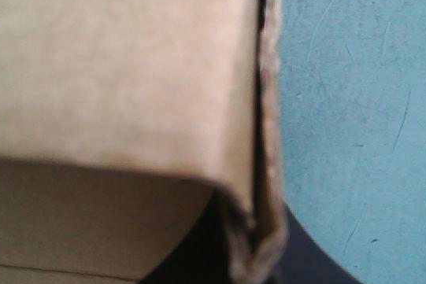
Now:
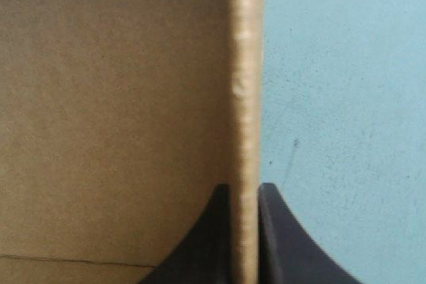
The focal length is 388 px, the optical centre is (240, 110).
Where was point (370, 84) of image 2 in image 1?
out of view
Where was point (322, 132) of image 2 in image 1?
out of view
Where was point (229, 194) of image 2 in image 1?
on the gripper
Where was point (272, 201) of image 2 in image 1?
on the gripper
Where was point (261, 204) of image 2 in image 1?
on the gripper
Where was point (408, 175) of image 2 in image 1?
out of view
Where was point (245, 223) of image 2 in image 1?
moved
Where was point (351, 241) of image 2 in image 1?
out of view
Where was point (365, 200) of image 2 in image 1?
out of view
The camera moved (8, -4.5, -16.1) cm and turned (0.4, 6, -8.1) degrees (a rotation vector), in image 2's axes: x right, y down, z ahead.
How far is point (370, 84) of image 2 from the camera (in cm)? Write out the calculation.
Same point in image 1: out of view, so can't triangulate
Depth by eye ≈ 47.3 cm
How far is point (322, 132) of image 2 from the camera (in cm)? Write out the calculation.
Same point in image 1: out of view, so can't triangulate
Depth by eye ≈ 44.6 cm
